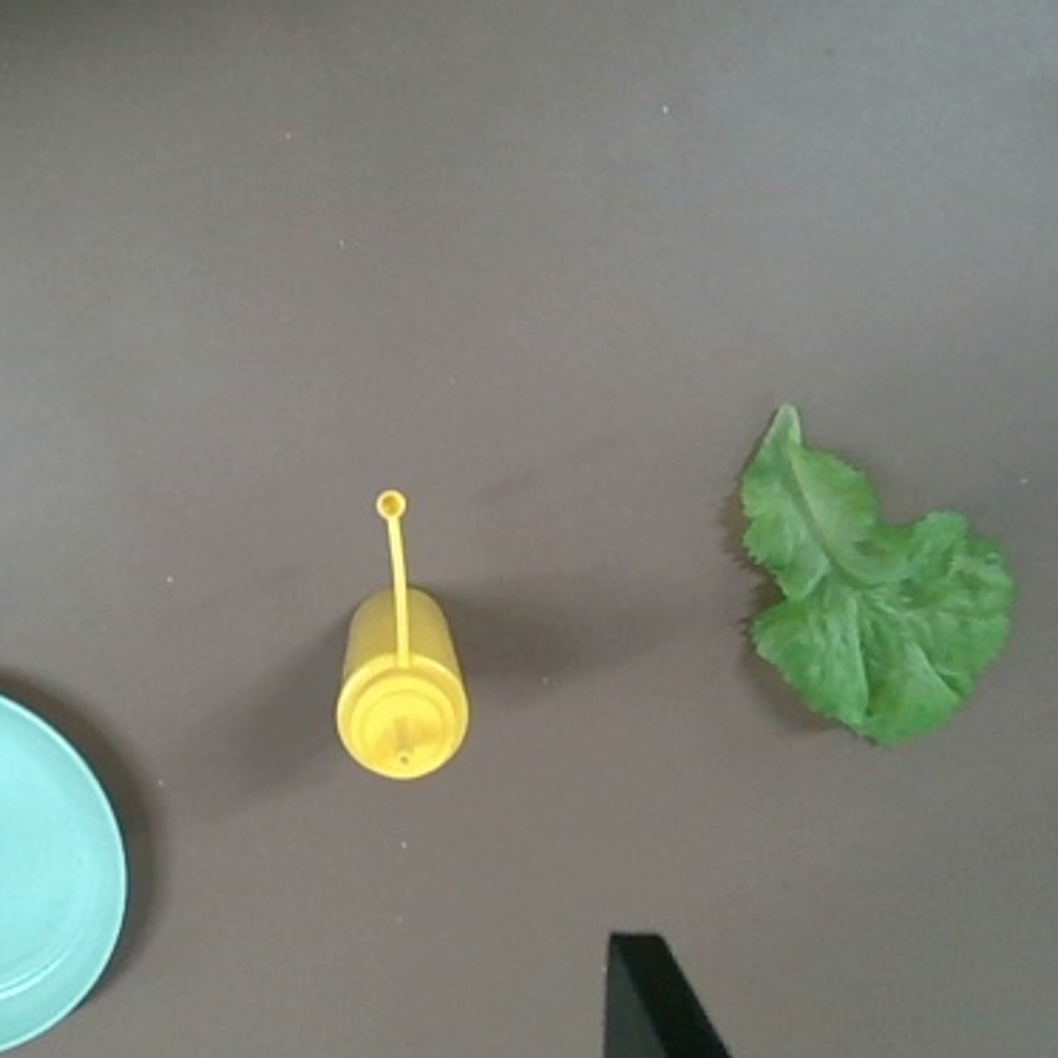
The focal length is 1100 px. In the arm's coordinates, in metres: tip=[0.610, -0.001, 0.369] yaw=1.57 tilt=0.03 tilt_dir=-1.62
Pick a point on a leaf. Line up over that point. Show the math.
Leaf: at (886, 625)
Spot straight below the gripper: (361, 592)
Offset right in the picture ≈ 0.250 m
Offset up in the picture ≈ -0.016 m
Picture right, in the arm's axes = (cos(yaw), sin(yaw)) = (cos(1.57), sin(1.57)) = (0.001, 1.000)
Picture up, in the arm's axes = (-sin(yaw), cos(yaw)) = (-1.000, 0.001)
Move = offset right * picture right + offset up * picture up = 0.250 * (0.001, 1.000) + (-0.016) * (-1.000, 0.001) = (0.016, 0.250) m
Target = tip + move = (0.610, -0.001) + (0.016, 0.250) = (0.626, 0.249) m
Distance to move = sqrt(0.016^2 + 0.250^2) = 0.251 m
Already lined up (within 0.02 m)? 0.251 >= 0.02, so no
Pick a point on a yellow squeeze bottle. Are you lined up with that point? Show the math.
Yellow squeeze bottle: at (401, 710)
Spot straight below the gripper: (361, 592)
Offset right in the picture ≈ 0.018 m
Offset up in the picture ≈ -0.019 m
Picture right, in the arm's axes = (cos(yaw), sin(yaw)) = (cos(1.57), sin(1.57)) = (0.001, 1.000)
Picture up, in the arm's axes = (-sin(yaw), cos(yaw)) = (-1.000, 0.001)
Move = offset right * picture right + offset up * picture up = 0.018 * (0.001, 1.000) + (-0.019) * (-1.000, 0.001) = (0.019, 0.018) m
Target = tip + move = (0.610, -0.001) + (0.019, 0.018) = (0.629, 0.017) m
Distance to move = sqrt(0.019^2 + 0.018^2) = 0.026 m
Lined up (within 0.02 m)? 0.026 >= 0.02, so no
